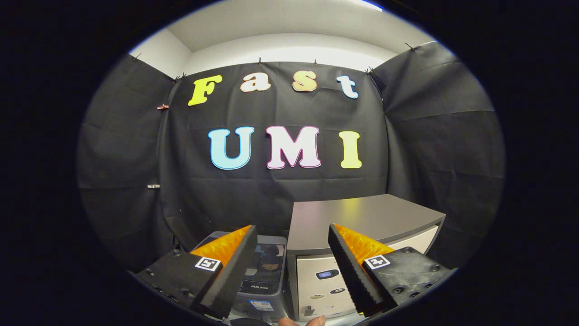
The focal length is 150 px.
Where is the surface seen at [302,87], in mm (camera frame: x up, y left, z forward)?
(700, -71, 948)

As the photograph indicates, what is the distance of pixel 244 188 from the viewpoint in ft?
2.84

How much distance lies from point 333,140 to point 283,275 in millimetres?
883

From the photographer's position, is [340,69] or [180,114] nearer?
[180,114]

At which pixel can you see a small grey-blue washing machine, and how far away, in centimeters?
[267,272], 36.3 centimeters

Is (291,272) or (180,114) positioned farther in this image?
(180,114)

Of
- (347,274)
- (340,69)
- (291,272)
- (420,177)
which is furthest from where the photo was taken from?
(340,69)

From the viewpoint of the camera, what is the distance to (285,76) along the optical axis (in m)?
0.95

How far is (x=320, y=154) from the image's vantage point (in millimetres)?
920

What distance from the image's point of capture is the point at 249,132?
2.935 feet

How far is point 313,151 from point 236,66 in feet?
3.58

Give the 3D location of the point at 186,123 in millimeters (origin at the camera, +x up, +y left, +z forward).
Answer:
(391, 796, 847)

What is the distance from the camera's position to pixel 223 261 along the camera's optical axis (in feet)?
0.24

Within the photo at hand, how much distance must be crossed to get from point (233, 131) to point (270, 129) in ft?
0.80

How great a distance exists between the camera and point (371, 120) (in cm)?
94.0

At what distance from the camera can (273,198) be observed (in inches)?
34.49

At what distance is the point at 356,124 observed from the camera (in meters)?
0.95

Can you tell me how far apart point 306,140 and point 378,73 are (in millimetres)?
1017
